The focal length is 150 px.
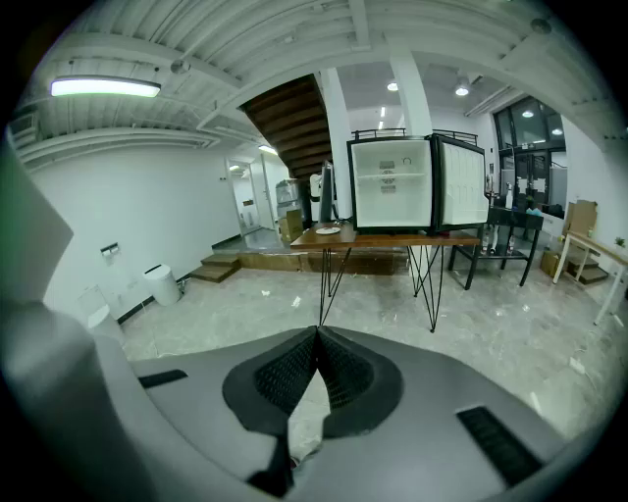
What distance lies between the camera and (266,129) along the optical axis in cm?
307.4

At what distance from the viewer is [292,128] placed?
3.161 meters

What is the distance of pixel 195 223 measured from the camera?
136.38 inches

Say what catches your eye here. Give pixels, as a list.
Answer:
- plate (327, 230)
- table (393, 238)
- fridge (393, 186)

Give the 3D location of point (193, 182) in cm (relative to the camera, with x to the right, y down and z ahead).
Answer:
(-337.5, -205.2, 321.6)

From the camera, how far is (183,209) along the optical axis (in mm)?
3070

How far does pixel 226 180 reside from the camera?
4.188 m

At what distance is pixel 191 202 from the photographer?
3269 millimetres

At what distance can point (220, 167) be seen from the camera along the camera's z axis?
388.4cm

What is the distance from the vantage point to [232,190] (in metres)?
4.464
